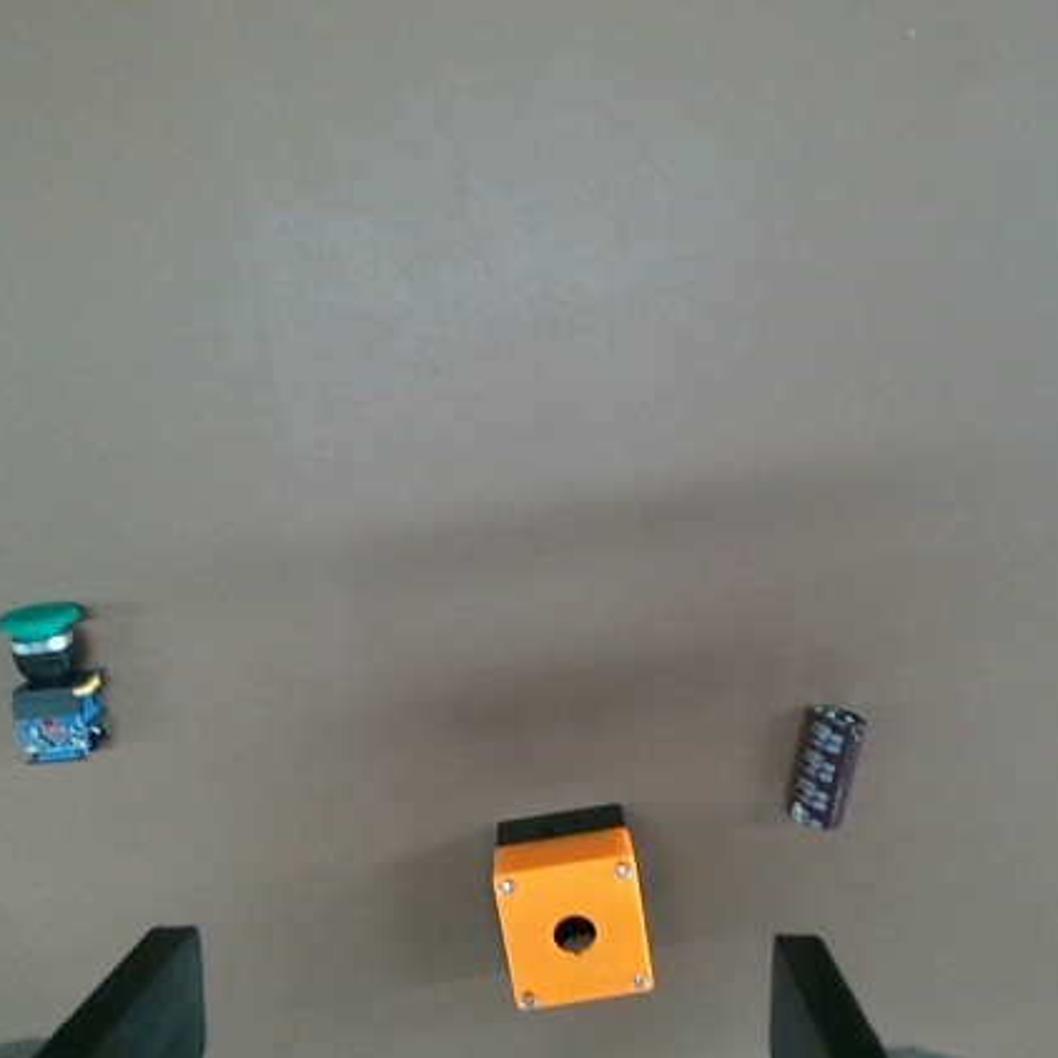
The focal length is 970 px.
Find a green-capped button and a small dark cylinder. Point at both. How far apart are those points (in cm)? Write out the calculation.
Green-capped button: at (48, 680), depth ~ 49.1 cm
Small dark cylinder: at (828, 765), depth ~ 51.6 cm
Difference across the image ~ 40.6 cm
Depth difference = 51.6 - 49.1 = 2.5 cm
Straight-line distance = sqrt(difference across the image**2 + depth difference**2) = sqrt(40.6**2 + 2.5**2) = 40.7 cm
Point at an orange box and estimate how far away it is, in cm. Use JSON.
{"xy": [572, 926], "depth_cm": 50.5}
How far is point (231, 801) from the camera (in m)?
0.53
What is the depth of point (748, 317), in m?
0.48
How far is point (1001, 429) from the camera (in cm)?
50.0
